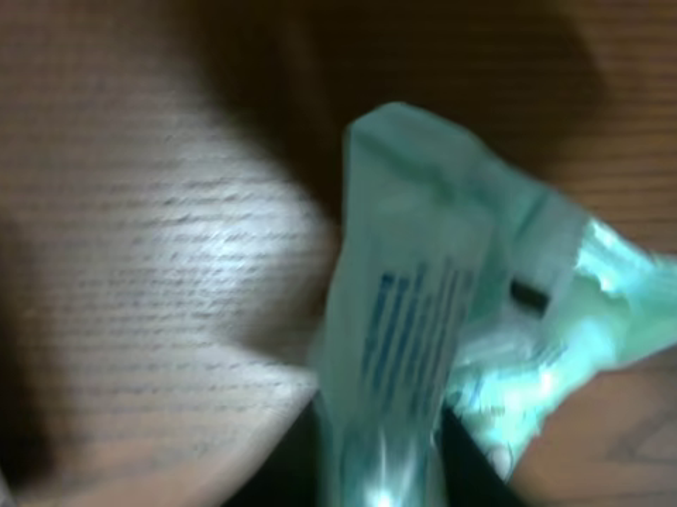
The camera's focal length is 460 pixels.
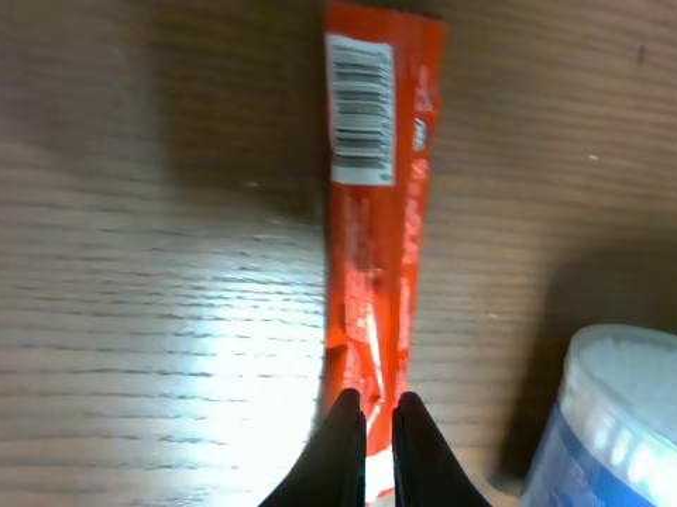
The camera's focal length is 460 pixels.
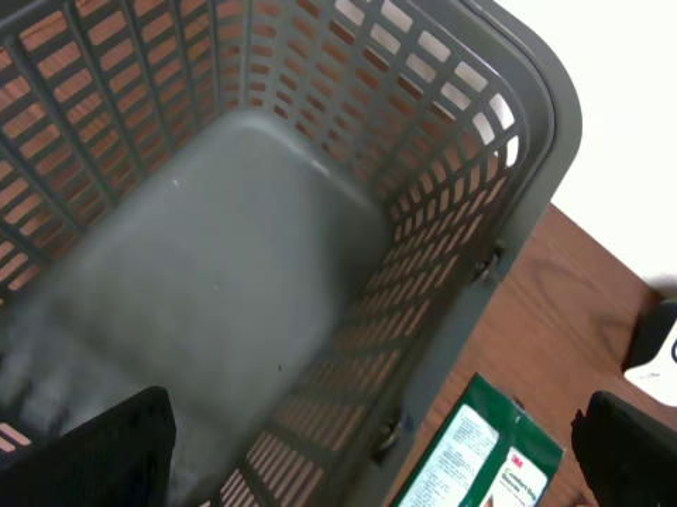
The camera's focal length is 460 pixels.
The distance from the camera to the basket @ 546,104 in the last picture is 27.4 centimeters.
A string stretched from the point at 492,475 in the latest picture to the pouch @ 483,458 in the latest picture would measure 2.0 centimeters.
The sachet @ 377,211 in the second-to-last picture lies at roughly 11.5 centimeters from the camera.
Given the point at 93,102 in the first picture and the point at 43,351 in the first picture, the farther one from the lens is the point at 43,351 in the first picture.
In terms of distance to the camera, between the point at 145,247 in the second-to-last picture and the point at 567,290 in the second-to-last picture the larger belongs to the point at 567,290 in the second-to-last picture.
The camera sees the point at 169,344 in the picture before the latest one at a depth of 13.2 centimeters.
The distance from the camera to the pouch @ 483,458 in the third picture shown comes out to 47.0 centimeters.
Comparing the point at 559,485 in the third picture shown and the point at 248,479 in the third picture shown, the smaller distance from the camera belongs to the point at 248,479 in the third picture shown.
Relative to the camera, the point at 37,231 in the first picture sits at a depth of 11.7 centimeters.
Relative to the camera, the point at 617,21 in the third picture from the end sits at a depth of 10.0 centimeters.
